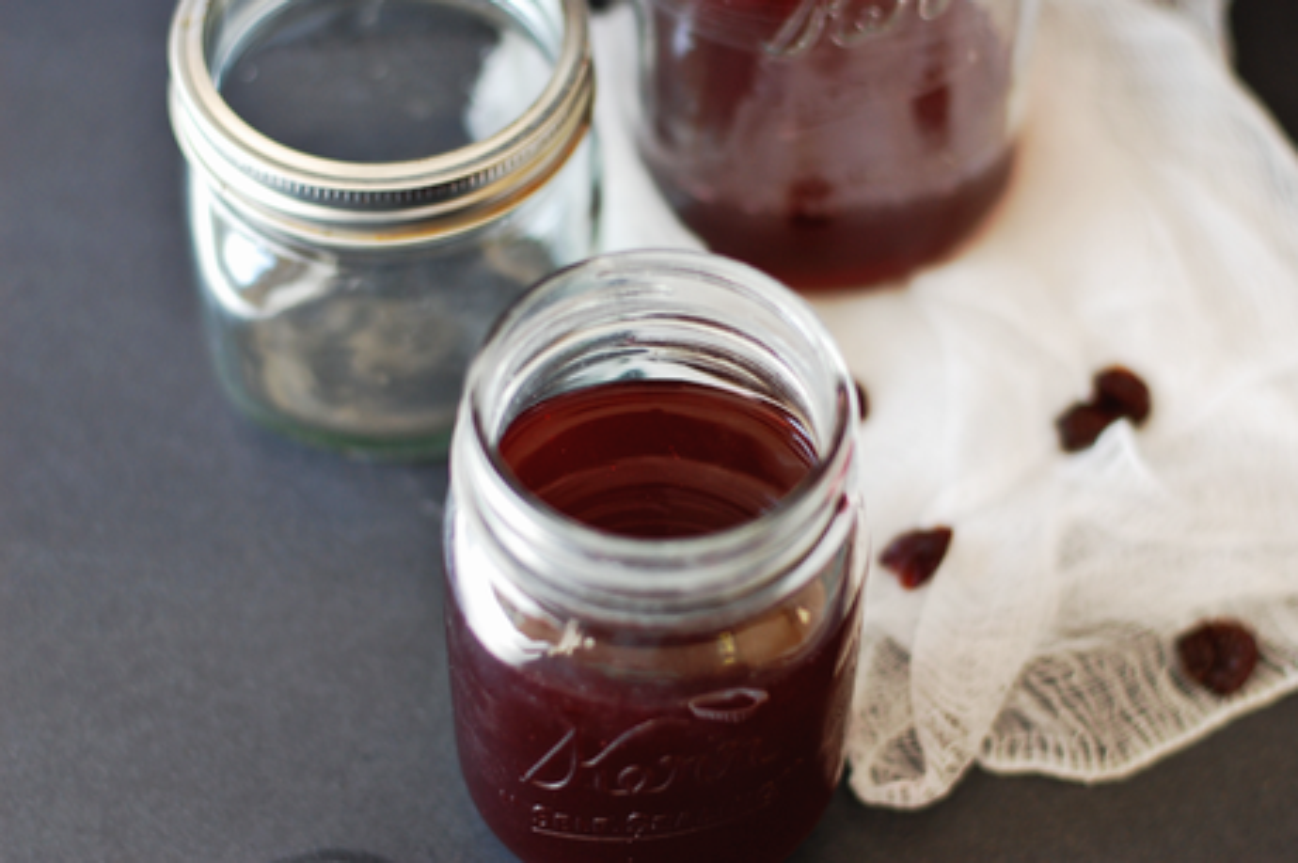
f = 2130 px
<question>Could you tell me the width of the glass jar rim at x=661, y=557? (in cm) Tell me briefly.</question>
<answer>Measured across, the glass jar rim at x=661, y=557 comes to 6.9 cm.</answer>
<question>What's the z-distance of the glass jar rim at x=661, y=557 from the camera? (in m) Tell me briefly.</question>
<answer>The glass jar rim at x=661, y=557 lies at roughly 0.371 m from the camera.</answer>
